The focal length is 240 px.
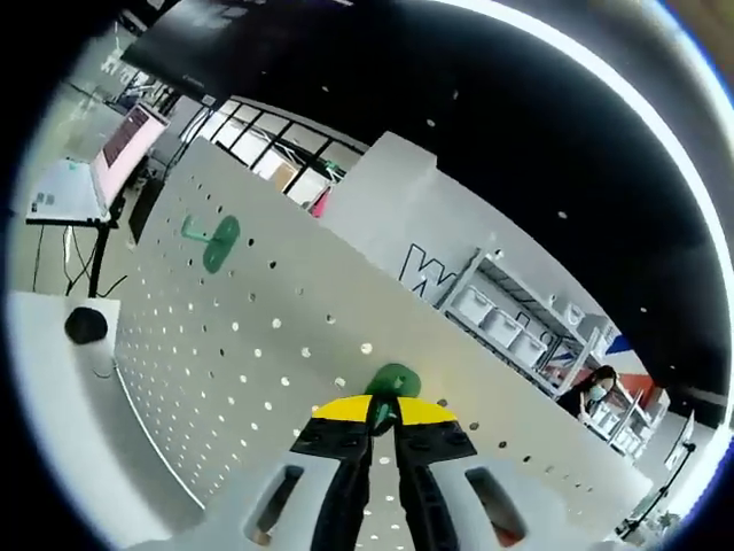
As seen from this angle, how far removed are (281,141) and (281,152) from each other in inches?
9.13

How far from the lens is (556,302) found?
2146 mm

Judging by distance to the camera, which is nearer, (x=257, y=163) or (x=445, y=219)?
(x=445, y=219)

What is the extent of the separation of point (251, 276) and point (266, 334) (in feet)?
0.123

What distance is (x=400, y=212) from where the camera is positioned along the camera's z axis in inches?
104.80

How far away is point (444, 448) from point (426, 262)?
262.5cm

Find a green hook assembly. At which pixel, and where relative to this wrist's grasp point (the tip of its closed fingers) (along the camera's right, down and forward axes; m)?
(393, 379), offset (-0.005, -0.006, -0.012)

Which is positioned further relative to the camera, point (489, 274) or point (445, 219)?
point (445, 219)

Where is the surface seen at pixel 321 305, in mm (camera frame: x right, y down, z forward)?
(-32, 13, 126)

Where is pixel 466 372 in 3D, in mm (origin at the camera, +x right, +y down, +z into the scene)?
(42, 45, 110)

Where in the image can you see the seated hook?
[212, 241]

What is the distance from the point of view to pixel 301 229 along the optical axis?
0.435 ft

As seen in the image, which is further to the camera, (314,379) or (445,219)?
(445,219)

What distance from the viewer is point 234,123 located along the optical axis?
3314mm

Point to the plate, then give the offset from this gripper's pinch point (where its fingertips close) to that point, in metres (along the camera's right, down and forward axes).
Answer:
(229, 367), offset (-0.114, 0.003, 0.007)

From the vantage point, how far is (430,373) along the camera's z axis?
0.372 feet

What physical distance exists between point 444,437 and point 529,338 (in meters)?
2.224

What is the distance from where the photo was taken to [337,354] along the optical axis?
0.122 m

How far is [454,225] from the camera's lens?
102.56 inches

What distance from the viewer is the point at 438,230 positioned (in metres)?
2.623
